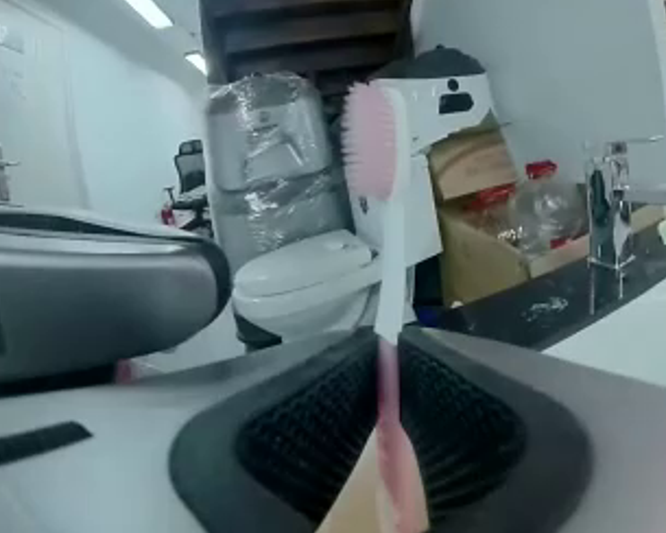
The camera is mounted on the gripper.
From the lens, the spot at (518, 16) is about 37 in away.
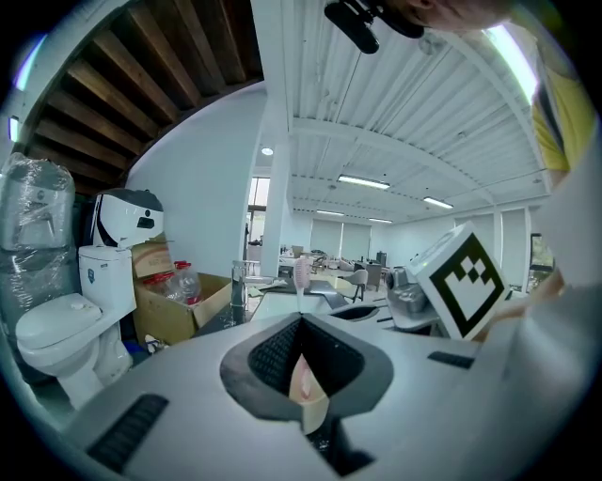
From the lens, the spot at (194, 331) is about 21 in away.
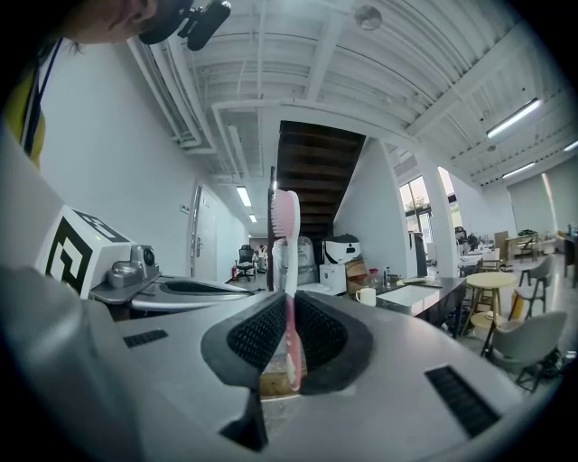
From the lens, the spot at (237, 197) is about 154 in away.
